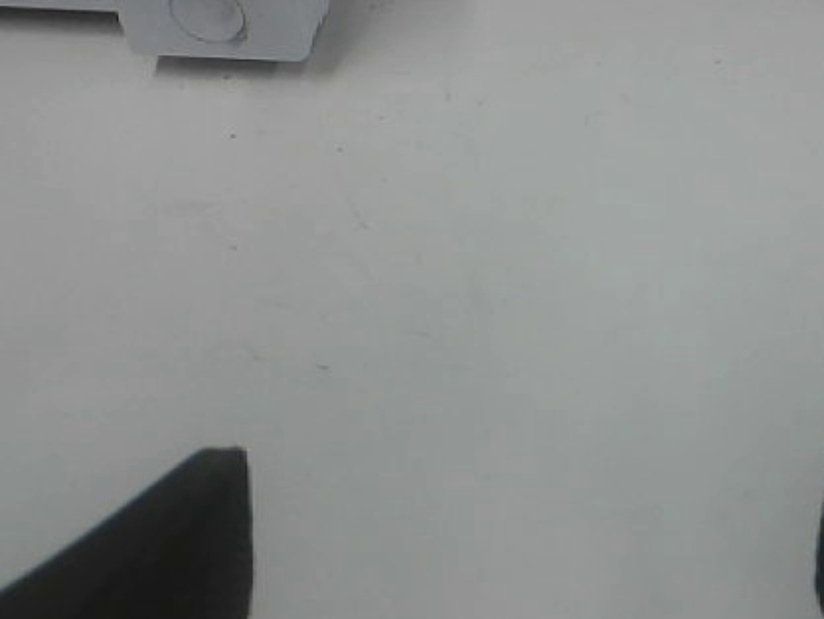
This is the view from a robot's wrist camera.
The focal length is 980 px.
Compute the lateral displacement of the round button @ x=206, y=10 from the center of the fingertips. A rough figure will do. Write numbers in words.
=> sixteen centimetres to the left
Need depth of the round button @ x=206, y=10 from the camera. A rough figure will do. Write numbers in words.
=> fifty centimetres
